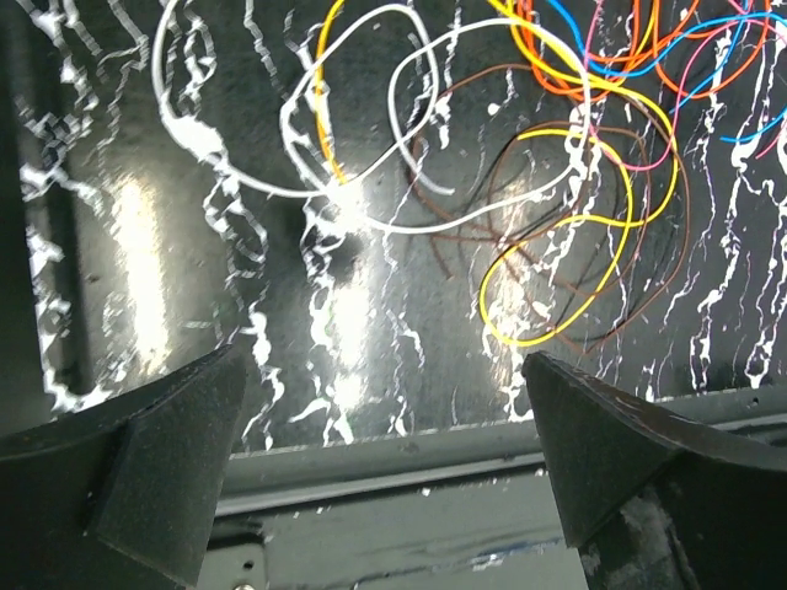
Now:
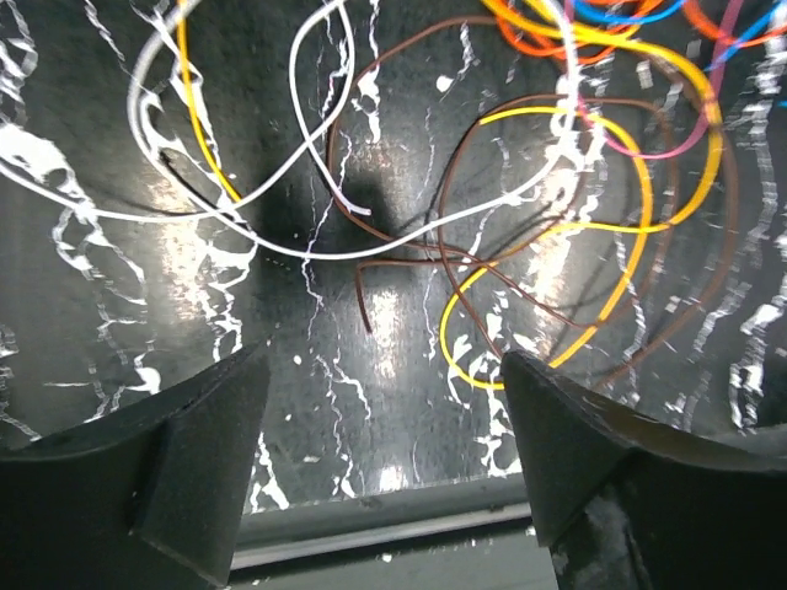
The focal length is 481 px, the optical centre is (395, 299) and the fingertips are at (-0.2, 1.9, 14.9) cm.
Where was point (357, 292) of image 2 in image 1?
[421, 260]
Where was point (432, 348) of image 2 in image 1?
[473, 309]
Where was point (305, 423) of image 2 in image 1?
[373, 368]
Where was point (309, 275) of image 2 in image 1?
[388, 245]
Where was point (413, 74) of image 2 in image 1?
[473, 100]
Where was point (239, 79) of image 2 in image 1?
[354, 95]
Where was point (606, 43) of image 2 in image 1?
[605, 88]
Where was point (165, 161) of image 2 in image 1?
[295, 150]
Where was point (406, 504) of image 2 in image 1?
[439, 450]
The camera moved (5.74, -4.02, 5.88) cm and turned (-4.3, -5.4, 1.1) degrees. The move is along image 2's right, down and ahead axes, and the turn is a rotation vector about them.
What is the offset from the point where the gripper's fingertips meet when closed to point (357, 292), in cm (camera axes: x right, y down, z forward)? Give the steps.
Match in image 1: (421, 260)
Lens distortion: small
Corrected for the turn = (421, 260) rotated by (4.3, 5.4, -1.1) degrees = (466, 222)
Parallax in x = 466 − 357 = 109 px
Pixels from centre = 466 − 395 = 71 px
Depth = (focal length × move right − pixels from centre × move ahead) ÷ parallax = (481 × 5.74 − 71 × 5.88) ÷ 109 = (2760.94 − 417.48) ÷ 109 = 2343.46 ÷ 109 = 21.5 cm
Right of the camera = (x − centre x) × depth ÷ focal length = (357 − 395) × 21.5 ÷ 481 = -1.7 cm
Down from the camera = (y − centre y) × depth ÷ focal length = (292 − 299) × 21.5 ÷ 481 = -0.3 cm
From the fingertips = (right, down, depth) − fingertips = (-1.7, -0.3, 21.5) − (-0.2, 1.9, 14.9) = (-1.5, -2.2, 6.6) cm
Between the fingers? no
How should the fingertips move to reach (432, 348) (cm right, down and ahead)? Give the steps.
Match in image 1: (473, 309)
Lens distortion: small
Corrected for the turn = (473, 309) rotated by (4.3, 5.4, -1.1) degrees = (520, 271)
Parallax in x = 520 − 432 = 88 px
Pixels from centre = 520 − 395 = 125 px
Depth = (focal length × move right − pixels from centre × move ahead) ÷ parallax = (481 × 5.74 − 125 × 5.88) ÷ 88 = (2760.94 − 735) ÷ 88 = 2025.94 ÷ 88 = 23.0 cm
Right of the camera = (x − centre x) × depth ÷ focal length = (432 − 395) × 23.0 ÷ 481 = 1.8 cm
Down from the camera = (y − centre y) × depth ÷ focal length = (348 − 299) × 23.0 ÷ 481 = 2.3 cm
From the fingertips = (right, down, depth) − fingertips = (1.8, 2.3, 23.0) − (-0.2, 1.9, 14.9) = (2.0, 0.4, 8.1) cm
Between the fingers? no
